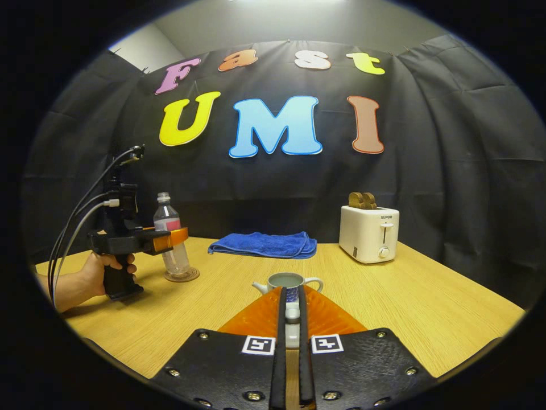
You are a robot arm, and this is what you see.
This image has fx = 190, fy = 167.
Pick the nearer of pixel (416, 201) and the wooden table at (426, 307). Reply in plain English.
The wooden table at (426, 307) is nearer.
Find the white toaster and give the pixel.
(369, 233)
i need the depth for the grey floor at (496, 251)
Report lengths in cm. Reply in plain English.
The camera can't see the grey floor from here.
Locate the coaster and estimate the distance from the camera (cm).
(186, 277), 35.7 cm
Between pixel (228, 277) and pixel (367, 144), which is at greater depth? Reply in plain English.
That's pixel (367, 144).
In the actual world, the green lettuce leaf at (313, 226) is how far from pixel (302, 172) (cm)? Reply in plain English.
I can't answer that: there isn't a green lettuce leaf in the photo.
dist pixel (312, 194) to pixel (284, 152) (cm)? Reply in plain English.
Best guess: 20.4 cm.
